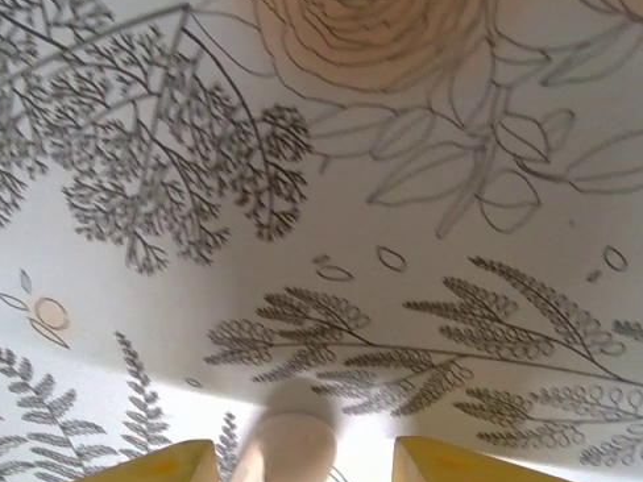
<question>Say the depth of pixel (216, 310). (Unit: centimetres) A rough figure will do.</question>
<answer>Estimated at 10 cm.</answer>
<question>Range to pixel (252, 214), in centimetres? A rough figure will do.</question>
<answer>9 cm.</answer>
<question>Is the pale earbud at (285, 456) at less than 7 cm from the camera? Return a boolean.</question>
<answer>false</answer>
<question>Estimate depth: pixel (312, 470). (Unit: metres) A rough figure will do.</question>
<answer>About 0.10 m from the camera.</answer>
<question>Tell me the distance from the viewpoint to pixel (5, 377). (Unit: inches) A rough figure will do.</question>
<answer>I'd say 4 in.</answer>
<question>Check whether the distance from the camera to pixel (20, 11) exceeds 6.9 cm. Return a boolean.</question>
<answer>true</answer>
